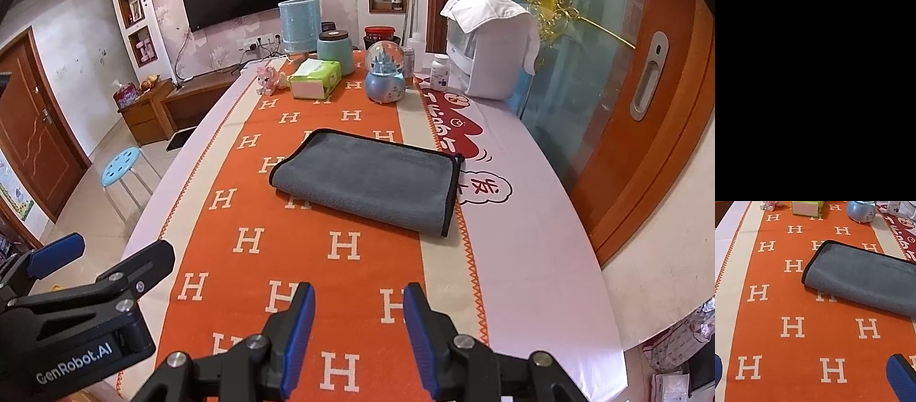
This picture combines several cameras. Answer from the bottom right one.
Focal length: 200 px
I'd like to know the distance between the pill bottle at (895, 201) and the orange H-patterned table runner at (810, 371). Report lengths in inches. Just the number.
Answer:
27.1
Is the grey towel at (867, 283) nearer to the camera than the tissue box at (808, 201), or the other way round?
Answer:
grey towel
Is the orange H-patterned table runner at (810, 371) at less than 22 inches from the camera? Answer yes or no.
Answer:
Yes.
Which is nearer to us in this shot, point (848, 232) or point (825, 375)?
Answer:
point (825, 375)
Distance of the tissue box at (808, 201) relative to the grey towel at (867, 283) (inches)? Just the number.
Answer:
14.5
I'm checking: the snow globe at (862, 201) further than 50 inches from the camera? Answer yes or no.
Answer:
No.
